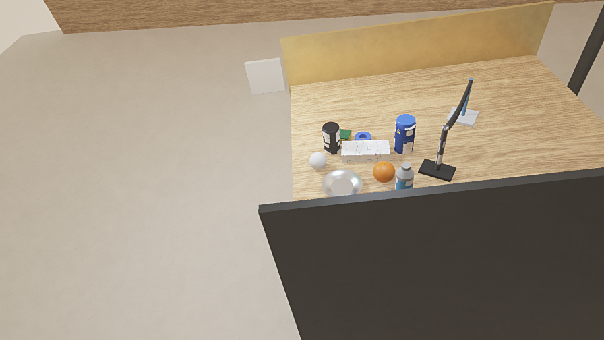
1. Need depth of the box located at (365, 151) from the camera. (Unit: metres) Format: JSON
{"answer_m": 1.38}
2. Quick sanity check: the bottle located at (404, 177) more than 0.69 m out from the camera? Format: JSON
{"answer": true}
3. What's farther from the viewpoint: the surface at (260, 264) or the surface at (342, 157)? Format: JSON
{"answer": "surface at (260, 264)"}
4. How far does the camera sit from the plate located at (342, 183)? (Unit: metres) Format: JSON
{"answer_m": 1.33}
